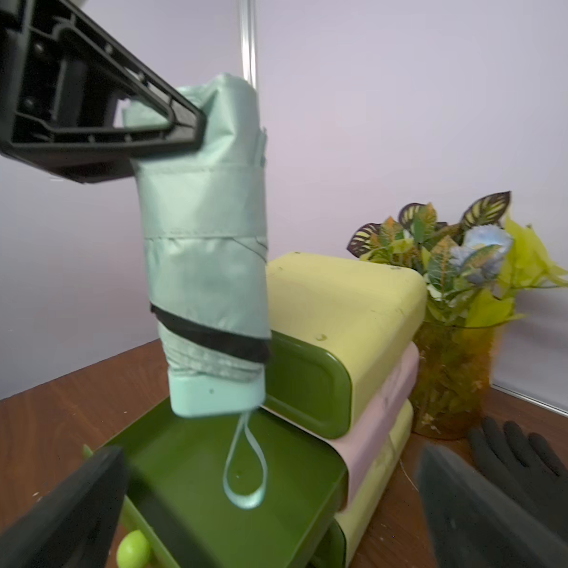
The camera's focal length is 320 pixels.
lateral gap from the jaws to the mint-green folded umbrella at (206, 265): Left by 0.026 m
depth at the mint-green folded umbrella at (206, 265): 0.153 m
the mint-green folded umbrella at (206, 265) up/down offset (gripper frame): Up by 0.028 m
